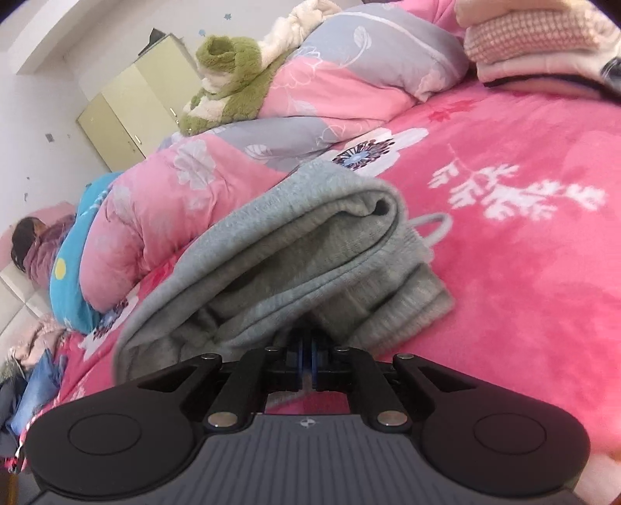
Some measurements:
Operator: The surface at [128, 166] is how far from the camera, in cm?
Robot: Around 191.8 cm.
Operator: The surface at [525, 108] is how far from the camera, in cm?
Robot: Around 27.8 cm.
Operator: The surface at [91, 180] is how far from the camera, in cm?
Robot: Around 168.5 cm.
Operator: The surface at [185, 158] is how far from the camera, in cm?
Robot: Around 51.9 cm.
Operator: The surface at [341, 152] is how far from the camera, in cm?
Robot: Around 50.9 cm.
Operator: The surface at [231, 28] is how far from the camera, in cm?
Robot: Around 184.2 cm.
